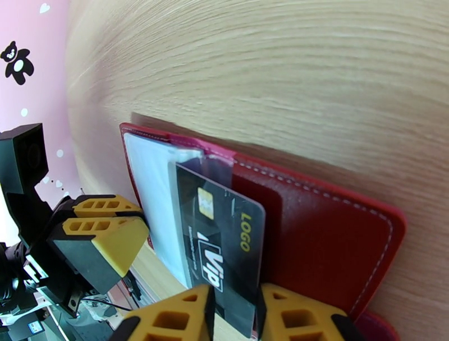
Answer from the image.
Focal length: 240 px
(1) With the red card holder at (333,242) fixed, is moving the gripper to the right what it would take to align them? (Y/N)
Solution: Y.
(2) Horizontally, relative to the black VIP credit card at (223,222), is the red card holder at (333,242) left or right in the picture?
Solution: Right.
(3) Retreating from the black VIP credit card at (223,222): gripper down or up in the image?
Solution: Down.
